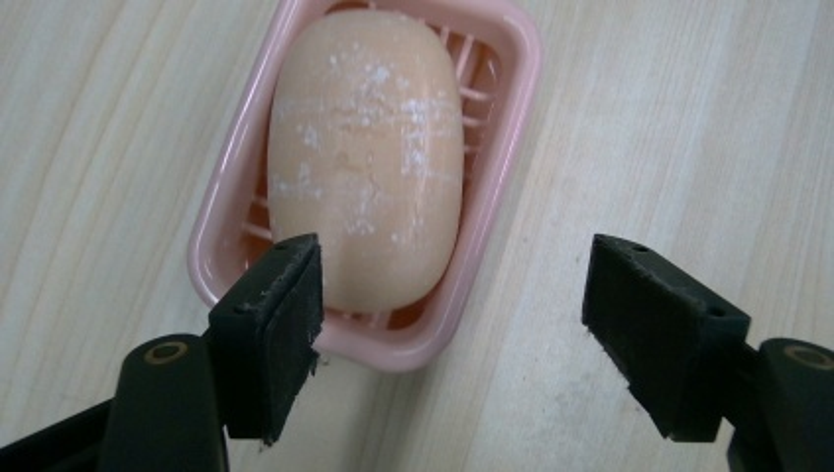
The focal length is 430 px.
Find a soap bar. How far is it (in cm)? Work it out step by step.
Pixel: (366, 126)
Endpoints: (268, 161), (461, 161)
Span in pixels = 461 − 268 = 193 px
Actual span ≈ 5.5 cm
Depth = focal length × actual span / span in pixels = 430 × 5.5 / 193 = 12.3 cm
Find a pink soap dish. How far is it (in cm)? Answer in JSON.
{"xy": [392, 341], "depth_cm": 12.6}
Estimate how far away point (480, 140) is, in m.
0.143
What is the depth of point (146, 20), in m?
0.163
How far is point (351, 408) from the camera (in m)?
0.156
